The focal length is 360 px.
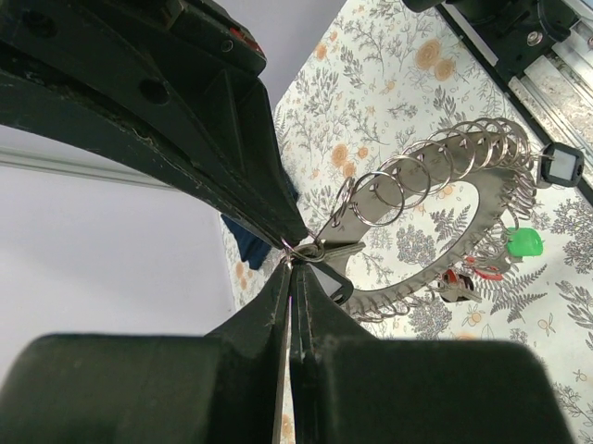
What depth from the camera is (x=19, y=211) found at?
0.74 meters

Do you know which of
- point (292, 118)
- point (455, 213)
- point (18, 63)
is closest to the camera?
point (18, 63)

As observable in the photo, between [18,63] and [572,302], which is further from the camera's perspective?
[572,302]

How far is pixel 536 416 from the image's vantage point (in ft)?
0.10

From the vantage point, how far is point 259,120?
0.540 feet

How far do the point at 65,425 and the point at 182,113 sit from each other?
10.8 centimetres

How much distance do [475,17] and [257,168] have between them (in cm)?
40.4

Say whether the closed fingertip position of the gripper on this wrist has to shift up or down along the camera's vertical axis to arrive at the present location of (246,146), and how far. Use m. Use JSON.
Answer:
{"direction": "up", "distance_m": 0.054}

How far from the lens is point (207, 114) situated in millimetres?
146

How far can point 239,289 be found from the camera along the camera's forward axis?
0.87 metres

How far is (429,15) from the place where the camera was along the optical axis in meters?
0.49

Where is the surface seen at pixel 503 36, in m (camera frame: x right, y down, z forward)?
(0.229, -0.214, 0.398)

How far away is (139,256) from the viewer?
84.1 centimetres

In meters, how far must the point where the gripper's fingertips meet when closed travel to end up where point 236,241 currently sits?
0.77

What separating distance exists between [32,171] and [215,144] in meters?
0.89

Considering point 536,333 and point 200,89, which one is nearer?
point 200,89

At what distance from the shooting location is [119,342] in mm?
33

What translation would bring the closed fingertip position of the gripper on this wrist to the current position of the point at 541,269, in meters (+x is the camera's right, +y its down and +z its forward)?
(0.246, 0.024, 0.207)

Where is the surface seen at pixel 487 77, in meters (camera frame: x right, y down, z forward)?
(0.222, -0.176, 0.419)

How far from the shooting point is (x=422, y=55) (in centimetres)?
49.5

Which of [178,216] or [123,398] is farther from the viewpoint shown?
[178,216]

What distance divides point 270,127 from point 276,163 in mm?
18

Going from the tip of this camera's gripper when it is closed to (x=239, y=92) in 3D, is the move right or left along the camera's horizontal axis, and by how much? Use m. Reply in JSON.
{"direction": "left", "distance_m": 0.023}

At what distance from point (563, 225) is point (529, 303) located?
0.09 metres

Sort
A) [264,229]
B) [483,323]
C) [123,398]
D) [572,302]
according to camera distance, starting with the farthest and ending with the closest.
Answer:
[483,323]
[572,302]
[264,229]
[123,398]

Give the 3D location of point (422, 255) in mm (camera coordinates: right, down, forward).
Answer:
(161, 37, 468)

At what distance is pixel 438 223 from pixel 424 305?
106 millimetres
